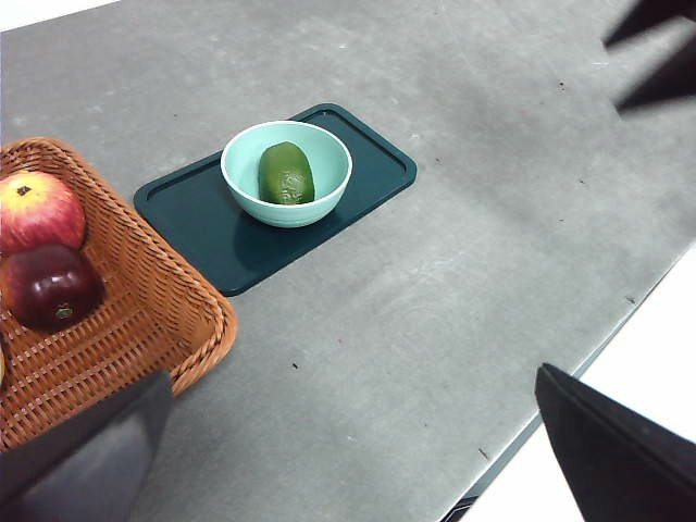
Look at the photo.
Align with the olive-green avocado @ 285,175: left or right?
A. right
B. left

B.

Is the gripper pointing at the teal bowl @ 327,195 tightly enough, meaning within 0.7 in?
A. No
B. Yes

A.

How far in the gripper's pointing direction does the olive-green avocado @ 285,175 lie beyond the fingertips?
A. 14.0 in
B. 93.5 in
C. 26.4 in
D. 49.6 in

A.

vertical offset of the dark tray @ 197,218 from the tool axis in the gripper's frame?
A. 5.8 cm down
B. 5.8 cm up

A.

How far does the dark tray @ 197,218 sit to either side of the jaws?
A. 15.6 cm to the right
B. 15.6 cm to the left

B.

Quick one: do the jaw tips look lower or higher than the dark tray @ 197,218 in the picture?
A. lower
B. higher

A.

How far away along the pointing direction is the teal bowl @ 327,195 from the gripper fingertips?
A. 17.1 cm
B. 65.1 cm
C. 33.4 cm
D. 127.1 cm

C.

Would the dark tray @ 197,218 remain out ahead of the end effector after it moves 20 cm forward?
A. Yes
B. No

A.

